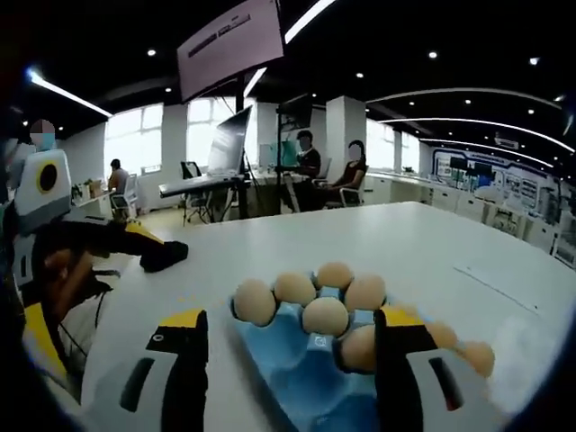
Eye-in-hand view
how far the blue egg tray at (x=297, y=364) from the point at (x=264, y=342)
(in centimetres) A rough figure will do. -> 4
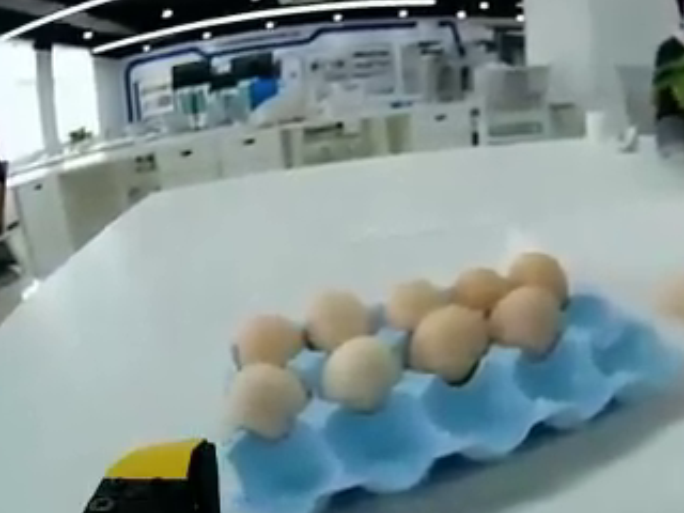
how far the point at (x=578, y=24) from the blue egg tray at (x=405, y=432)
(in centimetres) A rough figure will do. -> 367
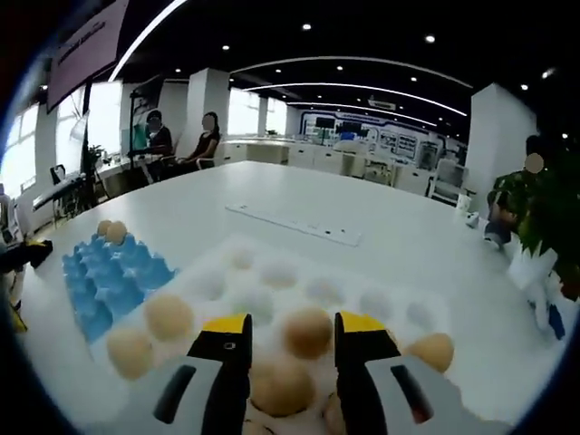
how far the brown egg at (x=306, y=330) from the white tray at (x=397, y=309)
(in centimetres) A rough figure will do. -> 10
